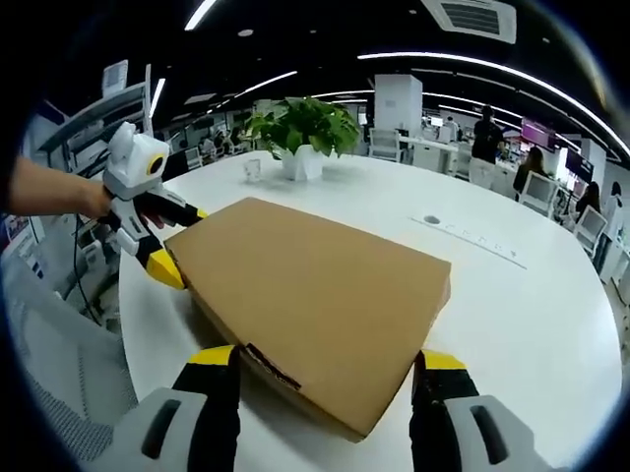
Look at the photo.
camera depth of pixel [389, 215] ... 0.44 m
pixel [157, 184] vs pixel [473, 145] farther ... Pixel [473, 145]
pixel [409, 191] z-depth ... 0.59 m
nearer of pixel [397, 237] and pixel [331, 288] ... Pixel [331, 288]
pixel [206, 354] camera depth ... 0.08 m
